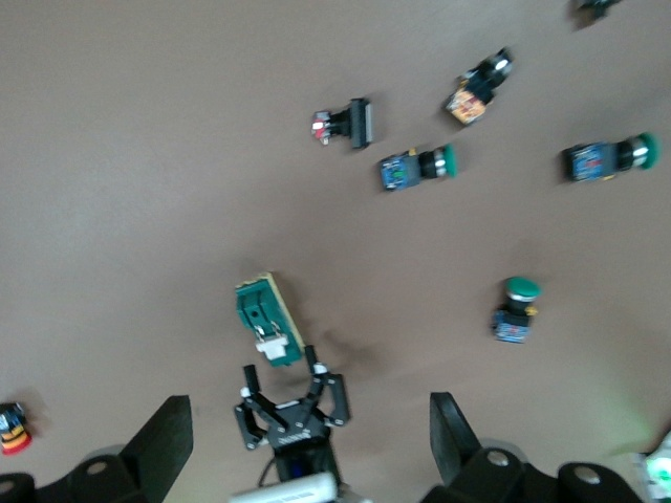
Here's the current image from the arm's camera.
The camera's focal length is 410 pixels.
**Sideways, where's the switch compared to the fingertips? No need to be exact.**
left: 69 mm

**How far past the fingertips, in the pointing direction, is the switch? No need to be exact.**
~320 mm

